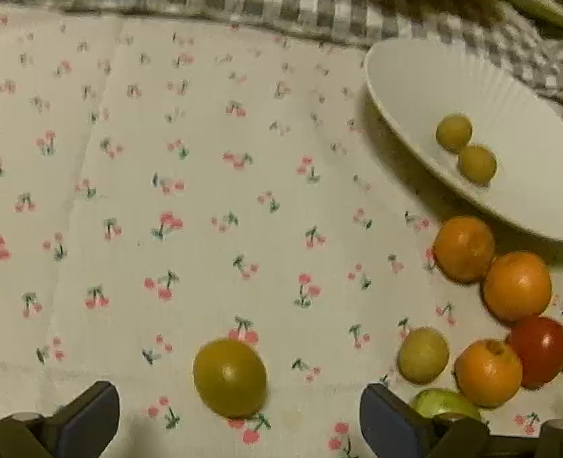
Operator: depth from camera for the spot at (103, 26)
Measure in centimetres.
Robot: Roughly 35.2 centimetres.
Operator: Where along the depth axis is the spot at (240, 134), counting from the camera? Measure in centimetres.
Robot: That's 31.0 centimetres.
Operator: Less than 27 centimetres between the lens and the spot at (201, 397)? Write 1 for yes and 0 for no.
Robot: 1
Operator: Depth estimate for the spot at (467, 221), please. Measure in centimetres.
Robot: It's roughly 27.7 centimetres from the lens.
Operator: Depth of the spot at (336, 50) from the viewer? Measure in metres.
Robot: I'd estimate 0.409 metres.
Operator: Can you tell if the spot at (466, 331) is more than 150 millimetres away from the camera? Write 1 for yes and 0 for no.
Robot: 1
